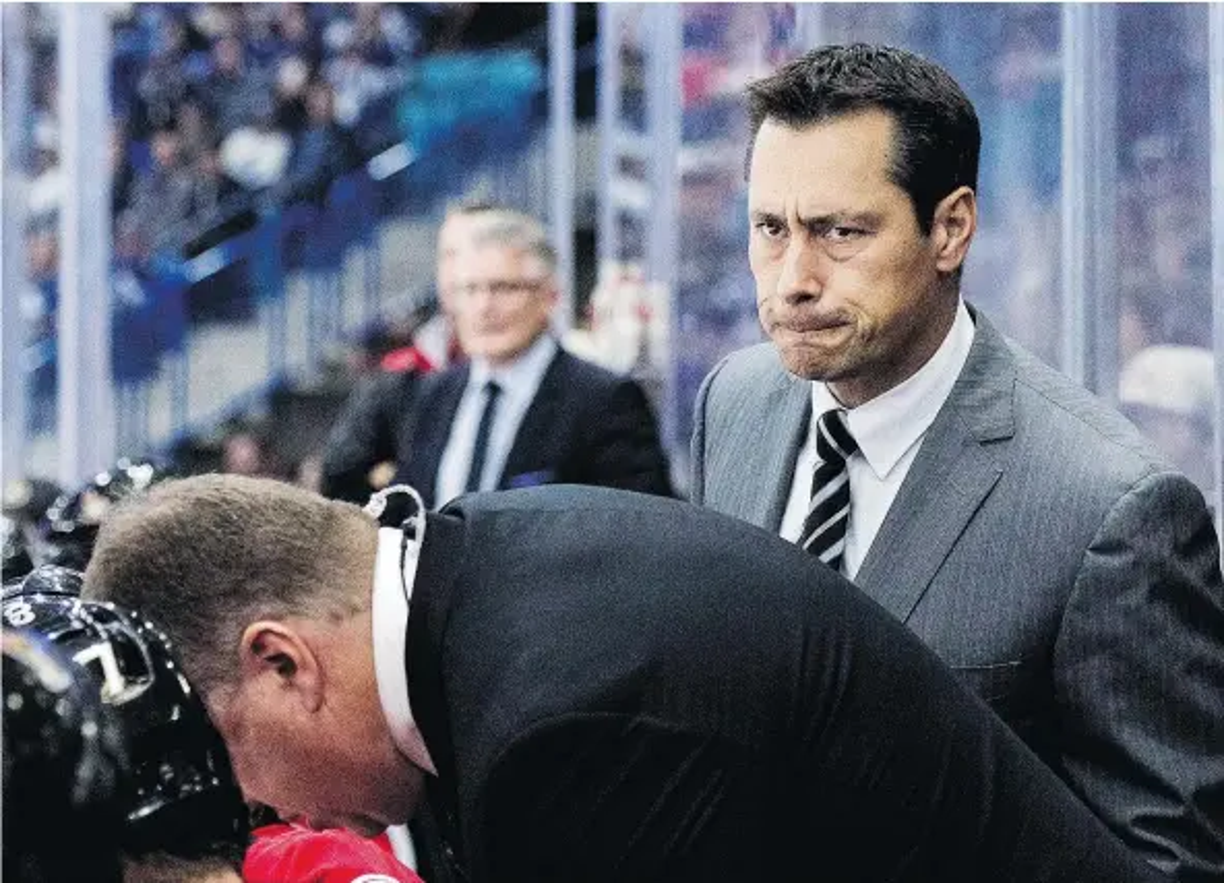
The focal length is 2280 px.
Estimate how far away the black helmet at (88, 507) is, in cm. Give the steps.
Edge pixels: (135, 459), (44, 563)
Physical span ≈ 22.1 cm
Apparent span = √((135 - 44)² + (563 - 459)²) = 138 px
Distance = focal length · physical span / apparent span = 2280 · 22.1 / 138 = 365.1 cm
